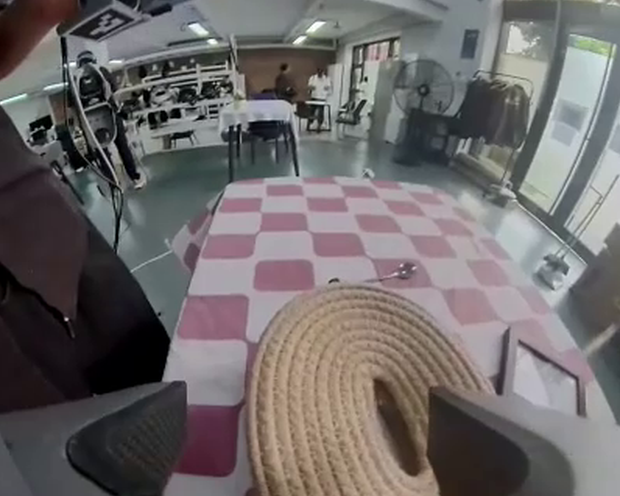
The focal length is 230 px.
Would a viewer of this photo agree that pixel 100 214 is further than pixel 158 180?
No

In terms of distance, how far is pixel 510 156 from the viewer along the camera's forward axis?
2.564 metres

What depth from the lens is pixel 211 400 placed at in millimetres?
182

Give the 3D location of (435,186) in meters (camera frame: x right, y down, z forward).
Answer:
(1.533, -0.779, 2.681)

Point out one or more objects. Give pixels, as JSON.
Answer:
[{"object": "coiled lid", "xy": [335, 443]}]

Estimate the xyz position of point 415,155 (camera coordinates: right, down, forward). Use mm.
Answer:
(1699, -1531, 3564)

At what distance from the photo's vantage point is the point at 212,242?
1.197 feet

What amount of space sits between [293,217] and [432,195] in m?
0.388

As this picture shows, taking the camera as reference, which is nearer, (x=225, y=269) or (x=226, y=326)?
(x=226, y=326)

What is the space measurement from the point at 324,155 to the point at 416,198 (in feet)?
10.133

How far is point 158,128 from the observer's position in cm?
331.6

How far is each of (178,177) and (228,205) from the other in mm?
2806

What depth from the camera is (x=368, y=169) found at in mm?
2848

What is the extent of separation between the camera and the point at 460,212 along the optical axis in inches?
20.57

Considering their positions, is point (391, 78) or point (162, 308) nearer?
point (162, 308)

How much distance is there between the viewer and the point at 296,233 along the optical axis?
39.5 centimetres

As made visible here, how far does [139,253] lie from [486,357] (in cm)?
198.8

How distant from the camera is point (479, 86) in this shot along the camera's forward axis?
2.401 m
